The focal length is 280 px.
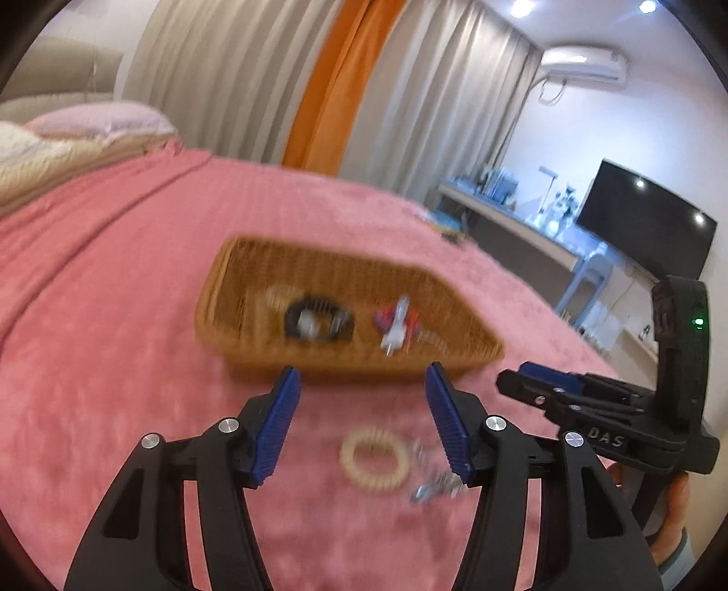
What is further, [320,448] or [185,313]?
[185,313]

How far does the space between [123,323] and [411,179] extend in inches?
84.96

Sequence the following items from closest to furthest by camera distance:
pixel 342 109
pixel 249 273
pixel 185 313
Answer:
pixel 185 313
pixel 249 273
pixel 342 109

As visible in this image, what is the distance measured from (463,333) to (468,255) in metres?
0.610

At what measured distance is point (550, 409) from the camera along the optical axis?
5.07 inches

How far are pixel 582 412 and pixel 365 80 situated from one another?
2141 millimetres

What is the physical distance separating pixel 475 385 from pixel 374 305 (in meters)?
0.162

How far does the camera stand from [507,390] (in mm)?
166

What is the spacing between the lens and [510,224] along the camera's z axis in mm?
1443

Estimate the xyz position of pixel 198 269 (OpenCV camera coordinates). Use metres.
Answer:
(-0.211, -0.040, 0.311)

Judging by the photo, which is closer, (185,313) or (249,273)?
(185,313)

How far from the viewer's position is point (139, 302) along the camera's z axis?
22.4 cm

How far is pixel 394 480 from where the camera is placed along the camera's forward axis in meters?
0.169

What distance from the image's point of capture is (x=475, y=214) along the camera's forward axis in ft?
7.270

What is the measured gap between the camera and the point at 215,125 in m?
1.389

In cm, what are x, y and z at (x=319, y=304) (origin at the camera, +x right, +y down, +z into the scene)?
(-4.1, 0.4, 25.9)

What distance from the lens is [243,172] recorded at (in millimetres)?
905
